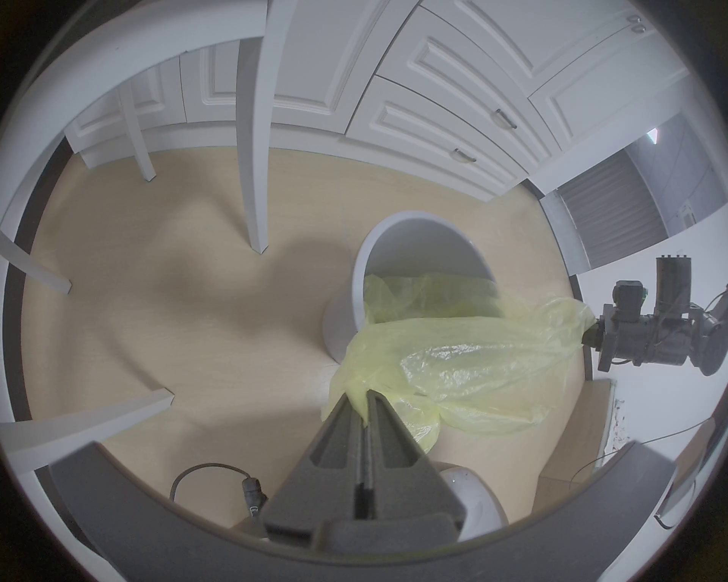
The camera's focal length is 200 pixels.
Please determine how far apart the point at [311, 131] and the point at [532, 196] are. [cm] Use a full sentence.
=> The point at [311, 131] and the point at [532, 196] sit about 235.8 centimeters from each other.
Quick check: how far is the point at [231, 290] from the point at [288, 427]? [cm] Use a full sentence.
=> The estimated distance from the point at [288, 427] to the point at [231, 290] is 27.3 centimeters.
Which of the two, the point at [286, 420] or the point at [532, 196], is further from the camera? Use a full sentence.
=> Checking the point at [286, 420] against the point at [532, 196], the farther from the camera turns out to be the point at [532, 196].
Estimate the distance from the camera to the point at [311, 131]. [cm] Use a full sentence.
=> In this image, the depth of the point at [311, 131] is roughly 41.3 centimeters.
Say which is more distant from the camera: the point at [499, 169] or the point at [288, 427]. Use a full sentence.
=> From the camera's viewpoint, the farther of the point at [499, 169] and the point at [288, 427] is the point at [499, 169].
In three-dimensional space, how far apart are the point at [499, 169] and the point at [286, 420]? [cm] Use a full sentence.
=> Taking depth into account, the point at [499, 169] and the point at [286, 420] are 103.1 centimeters apart.
